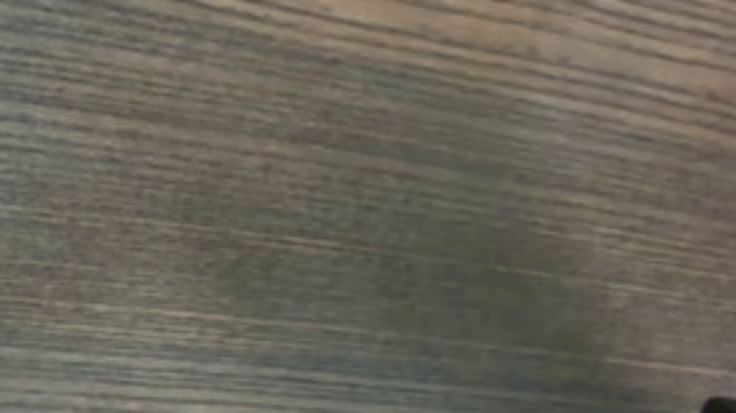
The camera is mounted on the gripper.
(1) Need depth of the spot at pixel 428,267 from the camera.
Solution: 16.6 cm
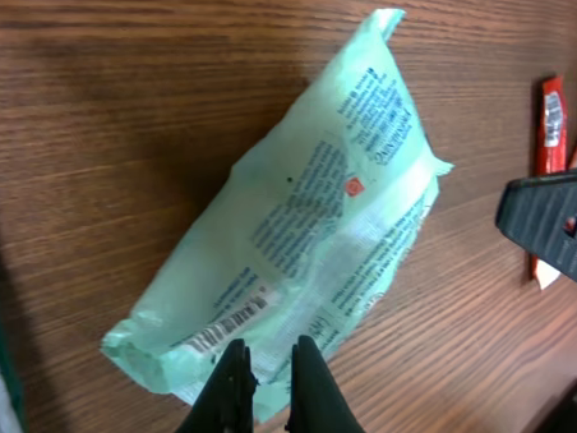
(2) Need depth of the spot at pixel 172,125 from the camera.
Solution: 11.9 cm
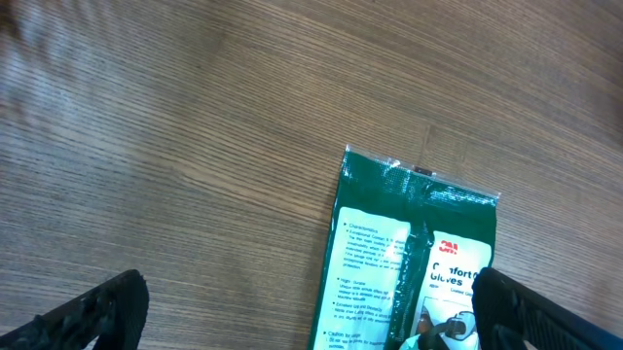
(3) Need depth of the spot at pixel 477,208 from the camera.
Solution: 24.9 cm
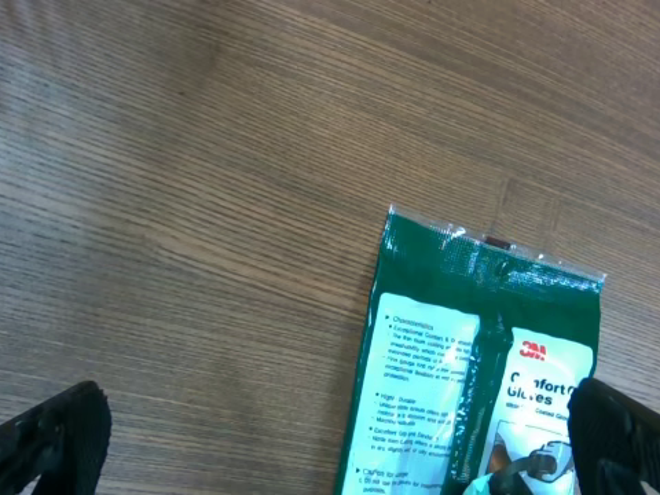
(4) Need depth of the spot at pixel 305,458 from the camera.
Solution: 20.6 cm
